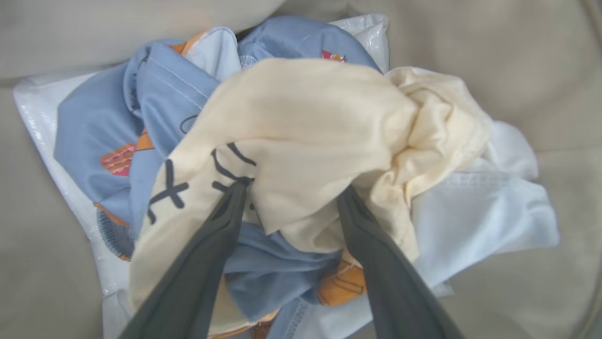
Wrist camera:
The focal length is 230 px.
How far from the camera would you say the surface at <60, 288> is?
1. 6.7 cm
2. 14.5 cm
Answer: 2
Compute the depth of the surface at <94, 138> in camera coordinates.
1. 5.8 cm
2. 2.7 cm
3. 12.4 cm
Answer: 3
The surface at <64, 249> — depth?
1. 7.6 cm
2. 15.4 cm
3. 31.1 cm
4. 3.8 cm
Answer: 2
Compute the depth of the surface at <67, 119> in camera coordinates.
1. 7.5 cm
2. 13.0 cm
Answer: 2
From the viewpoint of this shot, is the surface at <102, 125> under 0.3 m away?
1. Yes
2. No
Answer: 1
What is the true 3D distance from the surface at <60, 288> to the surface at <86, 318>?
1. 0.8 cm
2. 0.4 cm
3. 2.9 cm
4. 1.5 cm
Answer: 3
